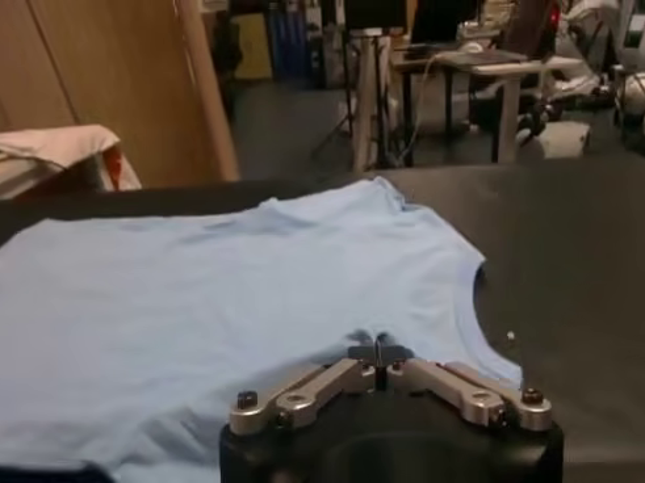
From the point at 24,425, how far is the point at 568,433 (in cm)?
34.7

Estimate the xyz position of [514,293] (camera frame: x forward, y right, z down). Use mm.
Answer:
(366, 168, 45)

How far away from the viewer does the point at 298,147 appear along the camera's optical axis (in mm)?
3735

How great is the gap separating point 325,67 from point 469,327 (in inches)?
241.76

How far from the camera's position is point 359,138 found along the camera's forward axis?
2.841m

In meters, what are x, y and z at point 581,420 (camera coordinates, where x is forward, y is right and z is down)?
(0.250, 0.159, 0.110)

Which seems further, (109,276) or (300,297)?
(109,276)

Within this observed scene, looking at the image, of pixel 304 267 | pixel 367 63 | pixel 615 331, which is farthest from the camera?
pixel 367 63

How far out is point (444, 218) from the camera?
1.657 feet

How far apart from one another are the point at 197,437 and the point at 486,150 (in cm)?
327.6

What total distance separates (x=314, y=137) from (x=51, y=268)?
142.02 inches

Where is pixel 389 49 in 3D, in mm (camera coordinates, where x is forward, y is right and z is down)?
(2231, 351, -997)

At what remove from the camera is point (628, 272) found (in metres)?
0.369

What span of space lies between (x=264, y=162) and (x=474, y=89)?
1884mm

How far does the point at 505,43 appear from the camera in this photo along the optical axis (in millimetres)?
1705

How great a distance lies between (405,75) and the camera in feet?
6.959

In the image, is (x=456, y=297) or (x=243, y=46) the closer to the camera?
(x=456, y=297)

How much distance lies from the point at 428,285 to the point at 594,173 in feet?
1.161

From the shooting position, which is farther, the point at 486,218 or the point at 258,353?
the point at 486,218

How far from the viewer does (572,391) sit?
0.269 m

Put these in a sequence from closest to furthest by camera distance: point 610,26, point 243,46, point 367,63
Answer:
point 610,26
point 367,63
point 243,46

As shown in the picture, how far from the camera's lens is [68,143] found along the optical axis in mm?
1142

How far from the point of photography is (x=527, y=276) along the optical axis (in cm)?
38.6
